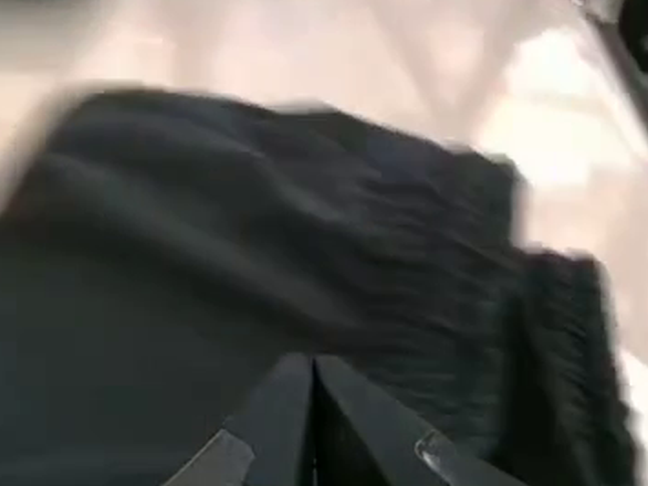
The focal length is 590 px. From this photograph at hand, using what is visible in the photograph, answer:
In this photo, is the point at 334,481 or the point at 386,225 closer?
the point at 334,481

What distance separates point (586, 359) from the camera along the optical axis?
0.902 ft

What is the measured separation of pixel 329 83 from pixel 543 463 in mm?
270

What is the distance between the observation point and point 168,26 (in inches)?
15.82

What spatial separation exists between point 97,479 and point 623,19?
0.677 metres

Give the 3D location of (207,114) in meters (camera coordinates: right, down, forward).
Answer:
(-0.064, -0.070, 0.320)

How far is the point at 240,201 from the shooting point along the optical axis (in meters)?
0.284

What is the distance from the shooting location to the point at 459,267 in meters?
0.286

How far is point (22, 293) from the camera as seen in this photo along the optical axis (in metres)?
0.236

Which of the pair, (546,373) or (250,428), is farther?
(546,373)

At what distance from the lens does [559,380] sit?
0.860ft

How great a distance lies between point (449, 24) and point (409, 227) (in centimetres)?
27.4

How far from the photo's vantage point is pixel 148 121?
0.305 meters

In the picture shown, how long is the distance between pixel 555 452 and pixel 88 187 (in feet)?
0.768

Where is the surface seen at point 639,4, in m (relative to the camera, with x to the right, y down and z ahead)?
(0.315, -0.239, 0.648)

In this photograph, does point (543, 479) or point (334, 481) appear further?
point (543, 479)

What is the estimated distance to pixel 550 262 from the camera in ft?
1.007

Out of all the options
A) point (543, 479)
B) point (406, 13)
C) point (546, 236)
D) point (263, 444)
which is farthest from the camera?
point (406, 13)

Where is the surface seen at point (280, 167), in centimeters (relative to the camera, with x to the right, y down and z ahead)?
(-2.3, -3.8, 30.4)

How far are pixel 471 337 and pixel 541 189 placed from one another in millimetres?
164

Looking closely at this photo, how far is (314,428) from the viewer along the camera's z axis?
0.088m

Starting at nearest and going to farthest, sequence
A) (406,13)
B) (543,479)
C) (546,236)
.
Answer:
1. (543,479)
2. (546,236)
3. (406,13)

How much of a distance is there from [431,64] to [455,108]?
0.051m
